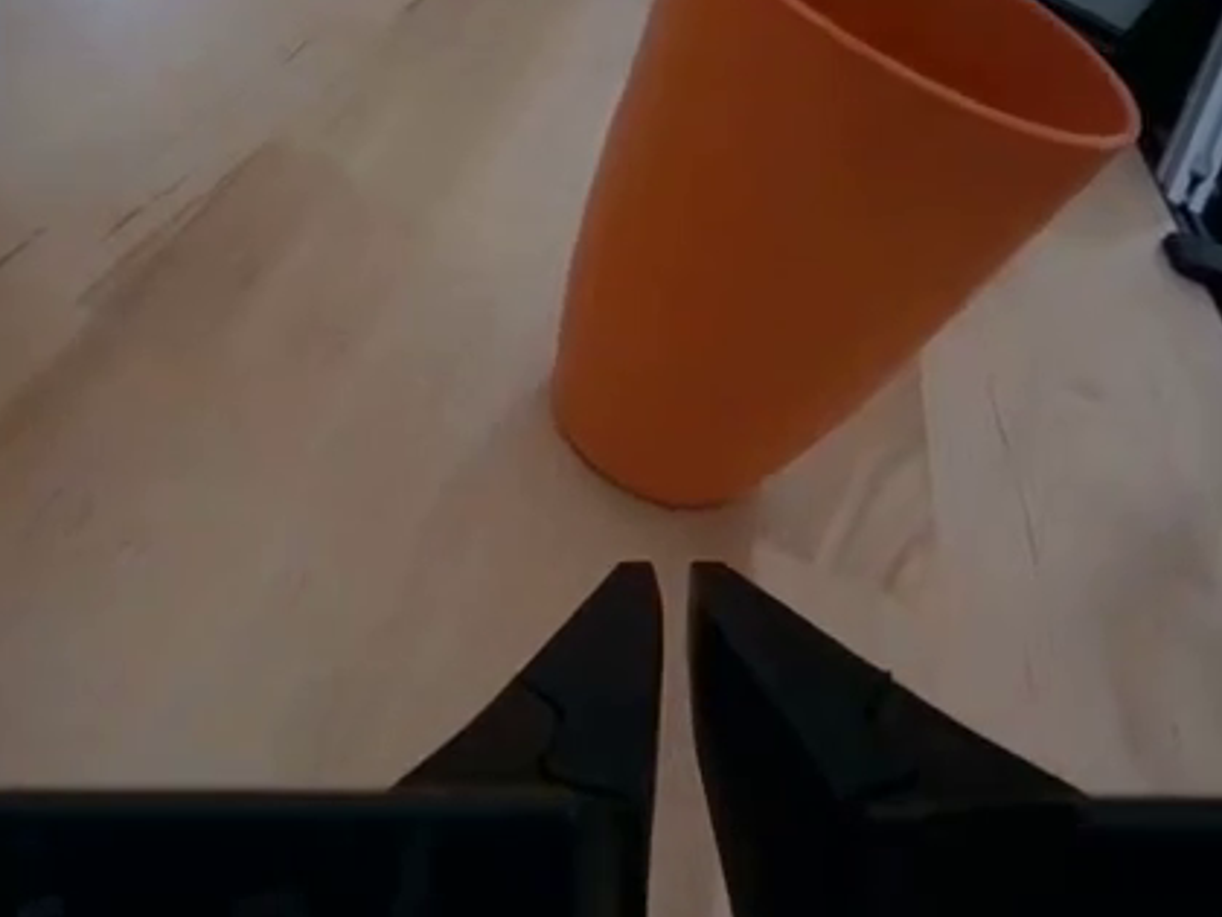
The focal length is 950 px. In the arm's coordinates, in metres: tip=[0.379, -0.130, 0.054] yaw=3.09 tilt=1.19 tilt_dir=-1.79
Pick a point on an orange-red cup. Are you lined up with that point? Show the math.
Orange-red cup: at (868, 117)
Where the gripper would land if lowered vertically: (510, 822)
Error right in the picture ≈ 0.011 m
Error up in the picture ≈ 0.058 m
Picture right, in the arm's axes = (cos(yaw), sin(yaw)) = (cos(3.09), sin(3.09)) = (-0.999, 0.052)
Picture up, in the arm's axes = (-sin(yaw), cos(yaw)) = (-0.052, -0.999)
Move = error right · picture right + error up · picture up = 0.011 · (-0.999, 0.052) + 0.058 · (-0.052, -0.999) = (-0.014, -0.057) m
Target = tip + move = (0.379, -0.130) + (-0.014, -0.057) = (0.365, -0.187) m
Length of the move = √((-0.014)² + (-0.057)²) = 0.059 m
Lined up (within 0.02 m)? 0.059 ≥ 0.02, so no
